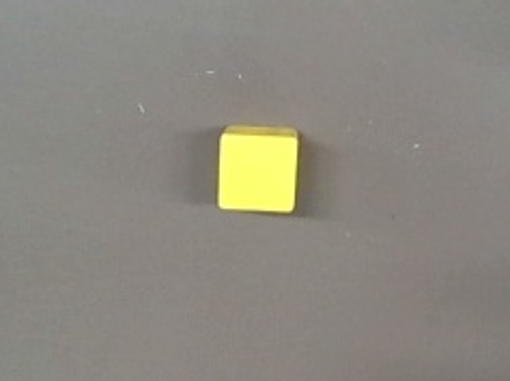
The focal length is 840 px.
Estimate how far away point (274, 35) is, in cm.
56.8
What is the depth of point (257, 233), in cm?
60.0
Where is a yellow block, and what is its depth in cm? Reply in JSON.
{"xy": [259, 158], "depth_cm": 53.5}
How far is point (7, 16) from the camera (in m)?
0.568
